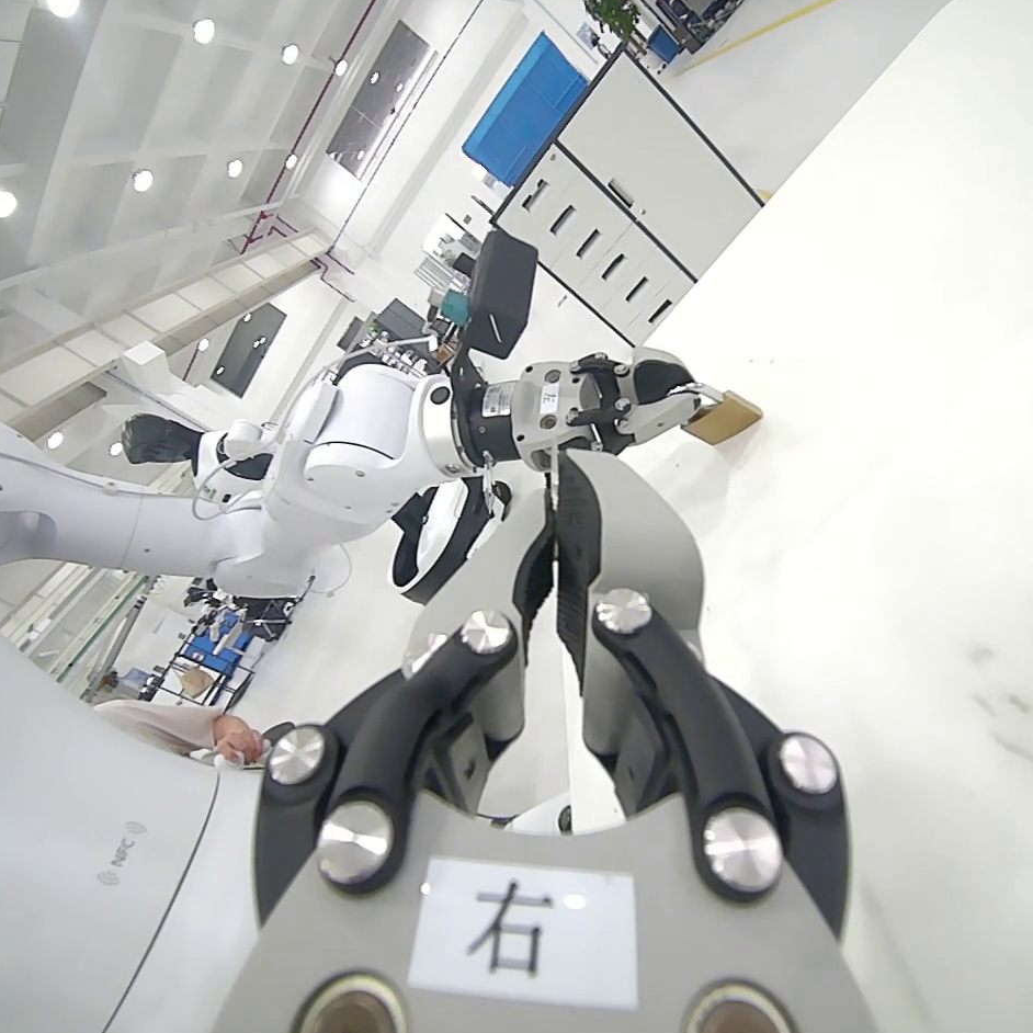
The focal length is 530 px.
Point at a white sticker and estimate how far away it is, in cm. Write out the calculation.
Location: (497, 930)
Opposite edges: (418, 923), (636, 944)
Size in the image = √((636 - 418)² + (944 - 923)²) = 219 px
Physical size ≈ 2.2 cm
Depth = focal length × physical size / size in the image = 530 × 2.2 / 219 = 5.3 cm
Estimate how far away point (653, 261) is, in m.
2.078
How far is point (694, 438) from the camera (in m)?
0.406
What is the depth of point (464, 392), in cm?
35.6
